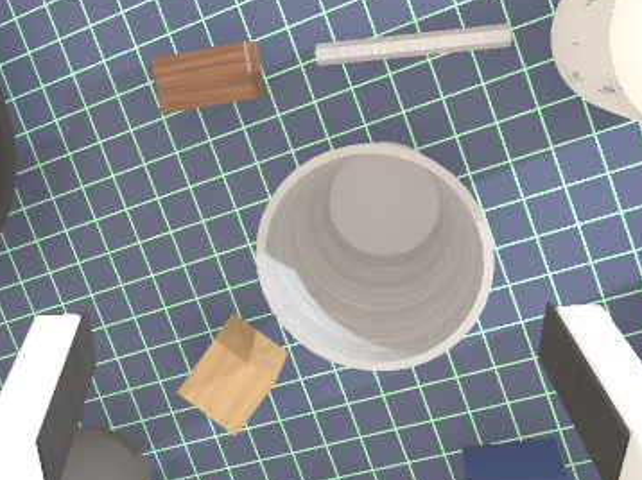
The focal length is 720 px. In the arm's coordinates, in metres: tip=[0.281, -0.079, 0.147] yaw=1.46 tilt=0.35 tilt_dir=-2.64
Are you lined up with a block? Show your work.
Block: at (208, 77)
Going straight down, the gripper lands at: (364, 197)
Offset right in the picture ≈ -0.062 m
Offset up in the picture ≈ 0.053 m
Picture right, in the arm's axes = (cos(yaw), sin(yaw)) = (cos(1.46), sin(1.46)) = (0.111, 0.994)
Picture up, in the arm's axes = (-sin(yaw), cos(yaw)) = (-0.994, 0.111)
Move = offset right × picture right + offset up × picture up = -0.062 × (0.111, 0.994) + 0.053 × (-0.994, 0.111) = (-0.060, -0.056) m
New position = tip + move = (0.281, -0.079) + (-0.060, -0.056) = (0.221, -0.135) m
Distance to move = √((-0.060)² + (-0.056)²) = 0.082 m
Lined up (within 0.02 m)? 0.082 ≥ 0.02, so no
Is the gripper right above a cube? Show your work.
Cube: at (234, 375)
Going straight down, the gripper lands at: (364, 197)
Offset right in the picture ≈ -0.053 m
Offset up in the picture ≈ -0.073 m
Picture right, in the arm's axes = (cos(yaw), sin(yaw)) = (cos(1.46), sin(1.46)) = (0.111, 0.994)
Picture up, in the arm's axes = (-sin(yaw), cos(yaw)) = (-0.994, 0.111)
Move = offset right × picture right + offset up × picture up = -0.053 × (0.111, 0.994) + (-0.073) × (-0.994, 0.111) = (0.067, -0.061) m
New position = tip + move = (0.281, -0.079) + (0.067, -0.061) = (0.348, -0.140) m
Distance to move = √(0.067² + (-0.061)²) = 0.091 m
Lined up (within 0.02 m)? 0.091 ≥ 0.02, so no
